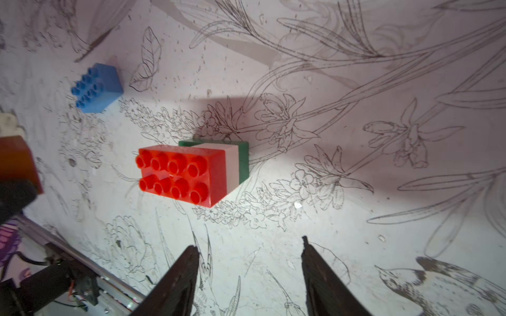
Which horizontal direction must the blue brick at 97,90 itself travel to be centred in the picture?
right

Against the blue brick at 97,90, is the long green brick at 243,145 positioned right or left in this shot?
right

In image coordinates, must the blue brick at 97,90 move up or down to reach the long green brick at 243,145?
down

